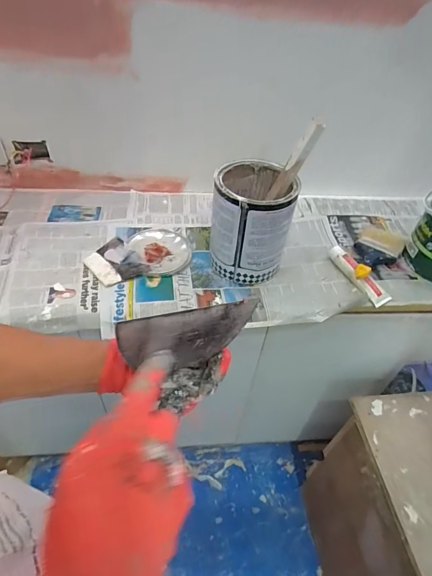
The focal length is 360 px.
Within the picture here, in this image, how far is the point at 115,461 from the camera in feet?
0.734

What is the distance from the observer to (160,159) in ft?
3.576

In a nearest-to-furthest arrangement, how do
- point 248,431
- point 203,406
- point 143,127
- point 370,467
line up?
point 370,467, point 143,127, point 203,406, point 248,431

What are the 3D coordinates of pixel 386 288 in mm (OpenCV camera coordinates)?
(377, 1, 797)

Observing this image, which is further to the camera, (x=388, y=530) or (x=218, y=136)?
(x=218, y=136)

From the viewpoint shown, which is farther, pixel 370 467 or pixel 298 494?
pixel 298 494

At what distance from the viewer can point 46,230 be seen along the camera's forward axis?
2.823 feet

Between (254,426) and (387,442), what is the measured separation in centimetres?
51.1

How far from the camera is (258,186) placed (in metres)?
0.797

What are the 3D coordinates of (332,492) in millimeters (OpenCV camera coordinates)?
(341, 597, 1052)

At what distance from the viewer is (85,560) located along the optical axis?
19.2cm

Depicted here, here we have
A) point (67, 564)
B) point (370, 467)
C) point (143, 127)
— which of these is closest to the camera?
point (67, 564)

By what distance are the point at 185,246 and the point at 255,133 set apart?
0.439 m

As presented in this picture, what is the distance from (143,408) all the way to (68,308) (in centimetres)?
50.2

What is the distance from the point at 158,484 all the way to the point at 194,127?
0.981 metres

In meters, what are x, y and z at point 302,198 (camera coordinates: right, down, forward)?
(0.247, -0.254, 1.026)

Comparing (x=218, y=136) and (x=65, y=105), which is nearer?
(x=65, y=105)

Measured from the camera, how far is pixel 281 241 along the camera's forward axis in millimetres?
715

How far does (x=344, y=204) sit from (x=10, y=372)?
3.045 ft

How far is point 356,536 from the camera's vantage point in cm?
92.6

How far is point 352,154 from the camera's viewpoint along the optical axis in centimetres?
99.9

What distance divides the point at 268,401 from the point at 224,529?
1.524ft

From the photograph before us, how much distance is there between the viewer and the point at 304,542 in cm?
119.9
